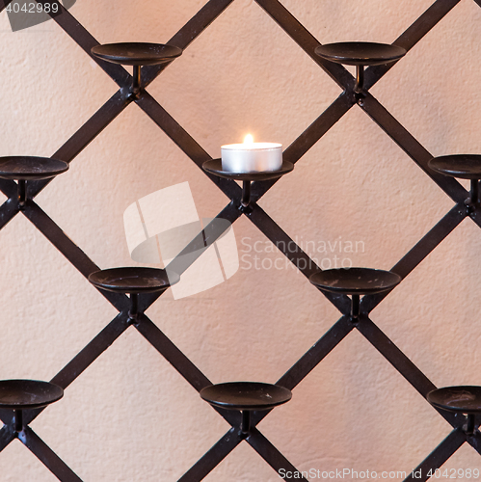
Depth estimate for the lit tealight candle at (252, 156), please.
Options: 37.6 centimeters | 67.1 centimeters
67.1 centimeters
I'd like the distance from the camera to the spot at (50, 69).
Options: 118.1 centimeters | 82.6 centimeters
82.6 centimeters
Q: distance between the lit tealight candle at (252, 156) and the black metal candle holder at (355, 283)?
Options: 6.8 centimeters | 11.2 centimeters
11.2 centimeters
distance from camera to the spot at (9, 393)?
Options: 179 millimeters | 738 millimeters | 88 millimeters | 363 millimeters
738 millimeters
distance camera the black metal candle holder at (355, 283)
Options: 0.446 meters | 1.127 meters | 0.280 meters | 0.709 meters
0.709 meters
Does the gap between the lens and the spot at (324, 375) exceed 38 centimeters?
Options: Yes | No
Yes
